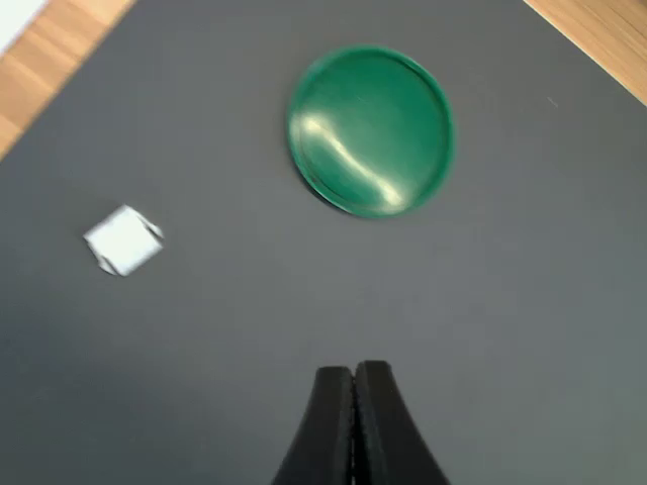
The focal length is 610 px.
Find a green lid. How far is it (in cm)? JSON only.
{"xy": [371, 130], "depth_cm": 32.1}
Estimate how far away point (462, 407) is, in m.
0.322
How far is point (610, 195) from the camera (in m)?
0.343
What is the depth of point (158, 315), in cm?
30.0
